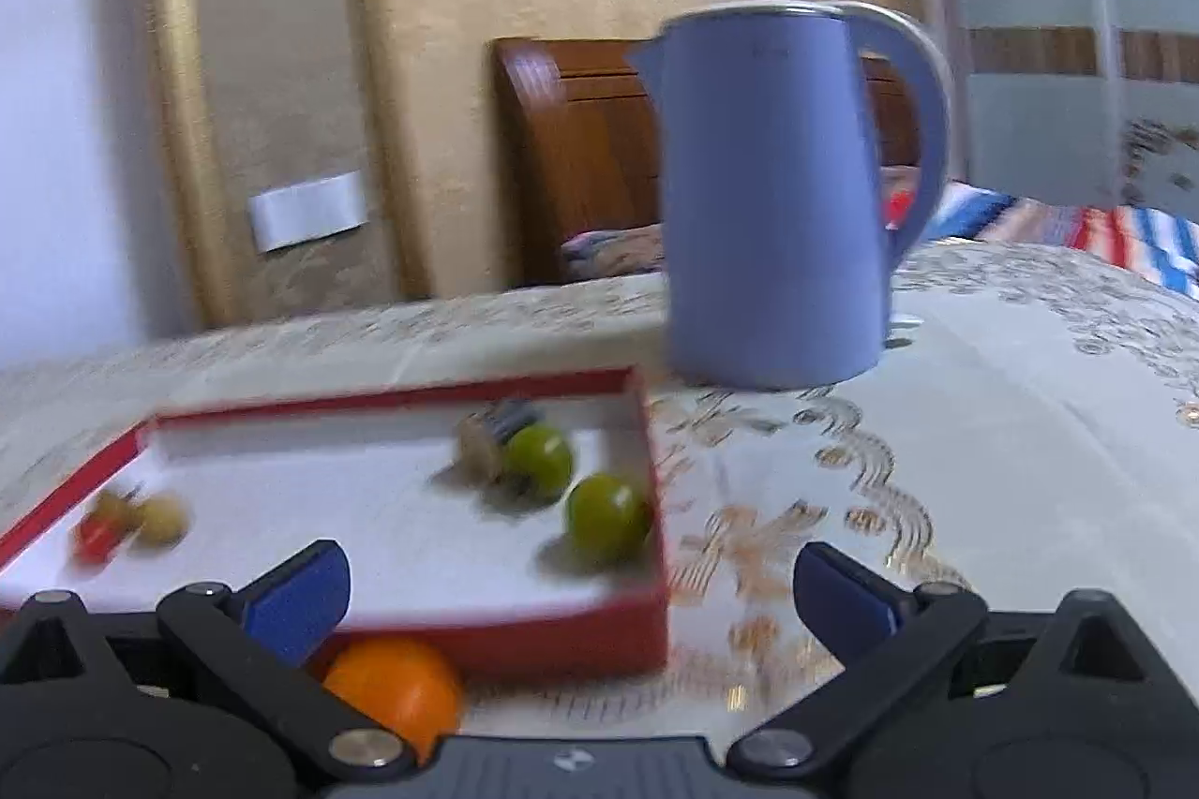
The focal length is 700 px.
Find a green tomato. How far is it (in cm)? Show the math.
Position in the image: (608, 517)
Edges: (568, 498), (644, 540)
Size in the image = √((644 - 568)² + (540 - 498)²) = 87 px
Real size ≈ 3.4 cm
Depth = focal length · real size / size in the image = 700 · 3.4 / 87 = 27.4 cm
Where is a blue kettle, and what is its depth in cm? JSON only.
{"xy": [780, 250], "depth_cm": 38.7}
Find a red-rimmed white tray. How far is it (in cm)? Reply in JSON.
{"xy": [457, 568], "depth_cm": 27.5}
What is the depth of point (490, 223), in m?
1.311
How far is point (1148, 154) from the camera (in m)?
2.268
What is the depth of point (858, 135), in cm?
37.8
